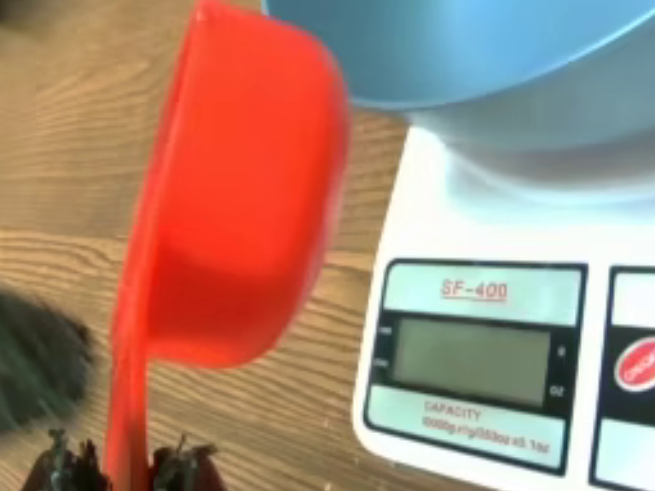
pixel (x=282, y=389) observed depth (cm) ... 32.6
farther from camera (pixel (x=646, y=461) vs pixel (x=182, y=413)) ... pixel (x=182, y=413)
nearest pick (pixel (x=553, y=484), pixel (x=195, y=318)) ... pixel (x=195, y=318)
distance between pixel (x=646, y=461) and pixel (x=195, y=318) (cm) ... 14.5
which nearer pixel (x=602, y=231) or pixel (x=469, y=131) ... pixel (x=469, y=131)
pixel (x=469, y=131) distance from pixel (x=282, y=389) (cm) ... 15.5
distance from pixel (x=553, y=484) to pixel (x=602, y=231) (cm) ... 6.8
